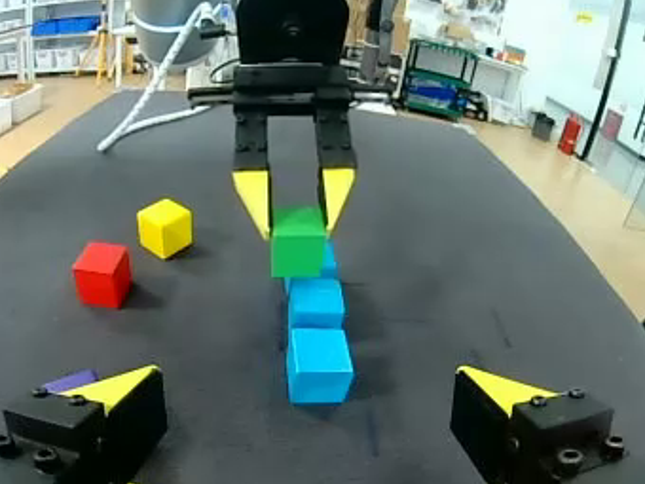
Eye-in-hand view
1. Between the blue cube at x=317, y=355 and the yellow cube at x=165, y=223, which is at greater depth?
the yellow cube
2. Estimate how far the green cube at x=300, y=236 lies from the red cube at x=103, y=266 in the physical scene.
126 mm
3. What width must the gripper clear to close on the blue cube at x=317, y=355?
32 mm
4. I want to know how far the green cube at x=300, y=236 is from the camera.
216 mm
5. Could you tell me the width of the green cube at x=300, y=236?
29 mm
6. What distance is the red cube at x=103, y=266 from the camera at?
222 mm
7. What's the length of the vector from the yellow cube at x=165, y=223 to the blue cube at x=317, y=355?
151 mm
